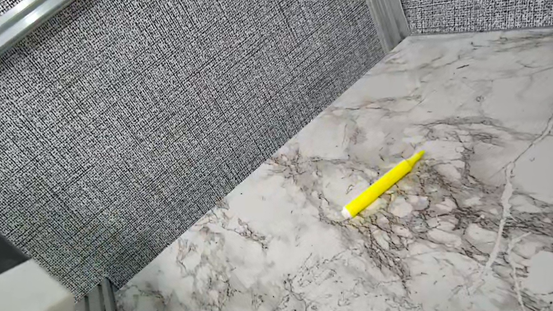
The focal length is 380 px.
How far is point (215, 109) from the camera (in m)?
0.688
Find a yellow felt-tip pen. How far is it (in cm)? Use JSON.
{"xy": [400, 170], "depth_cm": 45.0}
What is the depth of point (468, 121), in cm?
46.2
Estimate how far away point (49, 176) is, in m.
0.609
